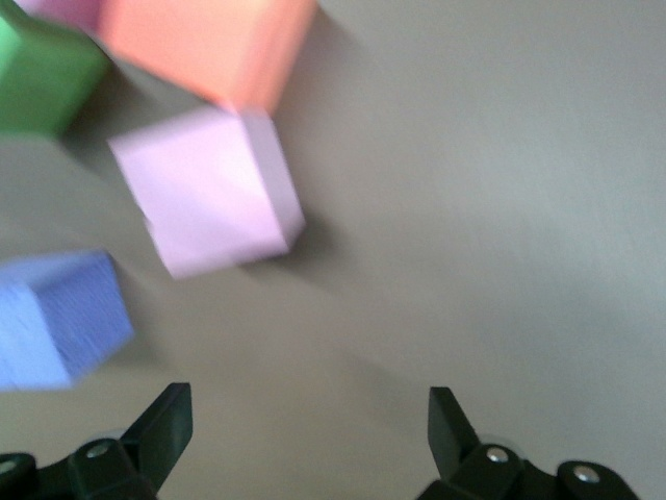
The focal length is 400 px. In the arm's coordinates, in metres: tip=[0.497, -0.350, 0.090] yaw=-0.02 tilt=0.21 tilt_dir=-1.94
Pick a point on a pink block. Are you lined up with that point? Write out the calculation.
Pink block: pixel (206, 174)
Spot straight below the gripper: (330, 310)
Gap right in the picture ≈ -0.047 m
Gap up in the picture ≈ 0.091 m
Picture right, in the arm's axes = (cos(yaw), sin(yaw)) = (cos(-0.02), sin(-0.02)) = (1.000, -0.020)
Picture up, in the arm's axes = (-sin(yaw), cos(yaw)) = (0.020, 1.000)
Move = gap right × picture right + gap up × picture up = -0.047 × (1.000, -0.020) + 0.091 × (0.020, 1.000) = (-0.045, 0.092) m
Target = tip + move = (0.497, -0.350) + (-0.045, 0.092) = (0.452, -0.258) m
Distance to move = √((-0.045)² + 0.092²) = 0.102 m
Lined up (within 0.02 m)? 0.102 ≥ 0.02, so no
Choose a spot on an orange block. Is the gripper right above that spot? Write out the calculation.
Orange block: pixel (230, 51)
Spot straight below the gripper: (330, 310)
Gap right in the picture ≈ -0.031 m
Gap up in the picture ≈ 0.139 m
Picture right, in the arm's axes = (cos(yaw), sin(yaw)) = (cos(-0.02), sin(-0.02)) = (1.000, -0.020)
Picture up, in the arm's axes = (-sin(yaw), cos(yaw)) = (0.020, 1.000)
Move = gap right × picture right + gap up × picture up = -0.031 × (1.000, -0.020) + 0.139 × (0.020, 1.000) = (-0.028, 0.140) m
Target = tip + move = (0.497, -0.350) + (-0.028, 0.140) = (0.469, -0.210) m
Distance to move = √((-0.028)² + 0.140²) = 0.143 m
Lined up (within 0.02 m)? 0.143 ≥ 0.02, so no
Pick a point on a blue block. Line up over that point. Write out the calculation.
Blue block: pixel (63, 315)
Spot straight below the gripper: (330, 310)
Gap right in the picture ≈ -0.140 m
Gap up in the picture ≈ 0.017 m
Picture right, in the arm's axes = (cos(yaw), sin(yaw)) = (cos(-0.02), sin(-0.02)) = (1.000, -0.020)
Picture up, in the arm's axes = (-sin(yaw), cos(yaw)) = (0.020, 1.000)
Move = gap right × picture right + gap up × picture up = -0.140 × (1.000, -0.020) + 0.017 × (0.020, 1.000) = (-0.140, 0.020) m
Target = tip + move = (0.497, -0.350) + (-0.140, 0.020) = (0.357, -0.330) m
Distance to move = √((-0.140)² + 0.020²) = 0.141 m
Already lined up (within 0.02 m)? 0.141 ≥ 0.02, so no
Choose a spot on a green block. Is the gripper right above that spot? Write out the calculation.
Green block: pixel (52, 65)
Spot straight below the gripper: (330, 310)
Gap right in the picture ≈ -0.128 m
Gap up in the picture ≈ 0.142 m
Picture right, in the arm's axes = (cos(yaw), sin(yaw)) = (cos(-0.02), sin(-0.02)) = (1.000, -0.020)
Picture up, in the arm's axes = (-sin(yaw), cos(yaw)) = (0.020, 1.000)
Move = gap right × picture right + gap up × picture up = -0.128 × (1.000, -0.020) + 0.142 × (0.020, 1.000) = (-0.125, 0.145) m
Target = tip + move = (0.497, -0.350) + (-0.125, 0.145) = (0.372, -0.205) m
Distance to move = √((-0.125)² + 0.145²) = 0.191 m
Lined up (within 0.02 m)? 0.191 ≥ 0.02, so no
